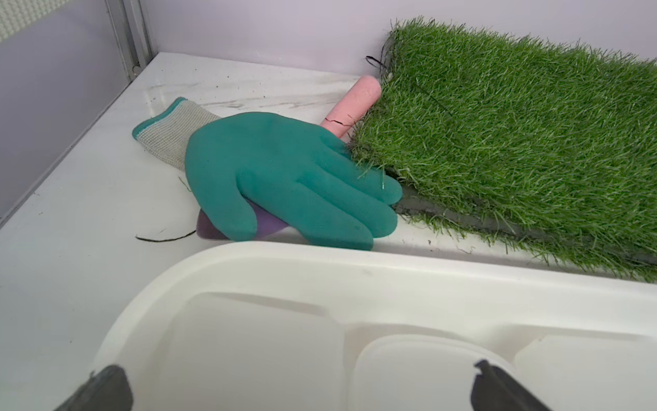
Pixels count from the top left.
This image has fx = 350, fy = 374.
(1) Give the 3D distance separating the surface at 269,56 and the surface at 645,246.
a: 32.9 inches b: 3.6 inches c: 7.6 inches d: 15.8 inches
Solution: d
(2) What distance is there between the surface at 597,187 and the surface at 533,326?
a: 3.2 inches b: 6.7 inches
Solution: b
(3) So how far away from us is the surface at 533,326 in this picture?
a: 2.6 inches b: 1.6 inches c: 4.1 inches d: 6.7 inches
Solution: d
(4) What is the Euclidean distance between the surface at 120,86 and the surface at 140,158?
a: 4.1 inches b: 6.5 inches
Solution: b
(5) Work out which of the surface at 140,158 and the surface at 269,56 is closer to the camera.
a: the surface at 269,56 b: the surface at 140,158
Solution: b
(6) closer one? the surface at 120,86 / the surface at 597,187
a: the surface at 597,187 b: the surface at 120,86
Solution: a
